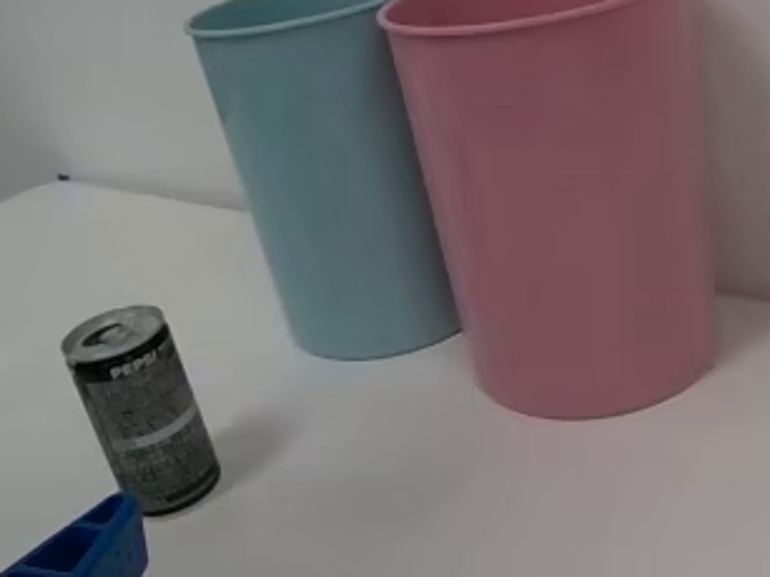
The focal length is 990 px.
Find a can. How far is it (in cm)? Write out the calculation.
Location: (141, 410)
Opposite edges: (104, 312), (180, 511)
Apparent size = √((180 − 104)² + (511 − 312)²) = 213 px
Actual size ≈ 11.3 cm
Depth = focal length × actual size ÷ apparent size = 990 × 11.3 ÷ 213 = 52.5 cm
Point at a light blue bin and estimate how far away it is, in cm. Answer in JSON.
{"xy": [329, 161], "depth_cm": 57.9}
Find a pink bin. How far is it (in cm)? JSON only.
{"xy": [570, 181], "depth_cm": 47.9}
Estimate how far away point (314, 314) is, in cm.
63.6
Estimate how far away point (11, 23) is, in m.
1.054
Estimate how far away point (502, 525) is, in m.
0.472
